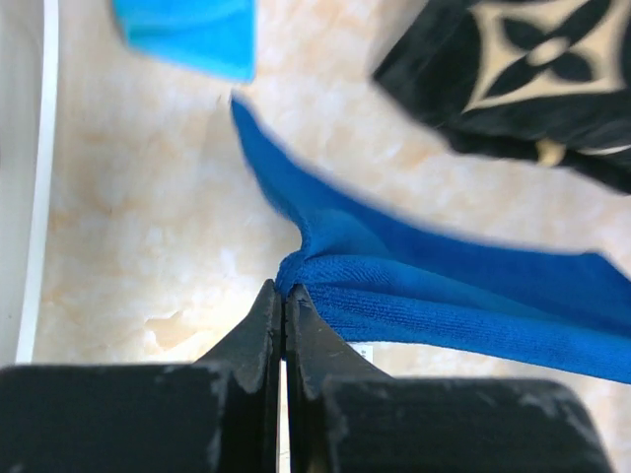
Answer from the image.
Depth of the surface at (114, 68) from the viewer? I'd say 34.5 cm.
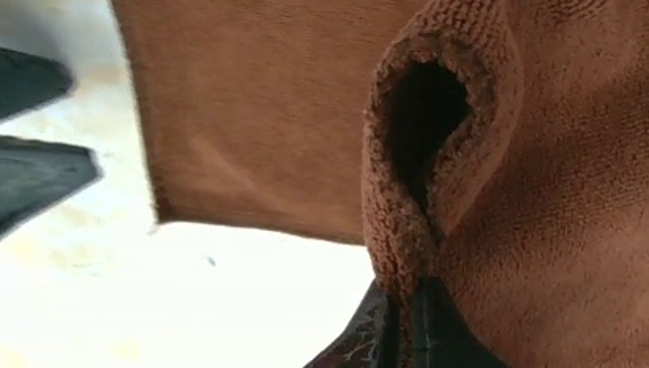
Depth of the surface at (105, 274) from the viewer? I'd say 34.9 cm.
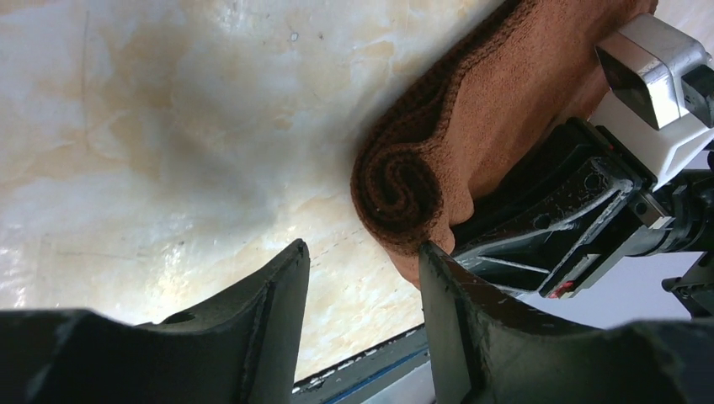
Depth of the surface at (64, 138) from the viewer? I'd say 8.9 cm.
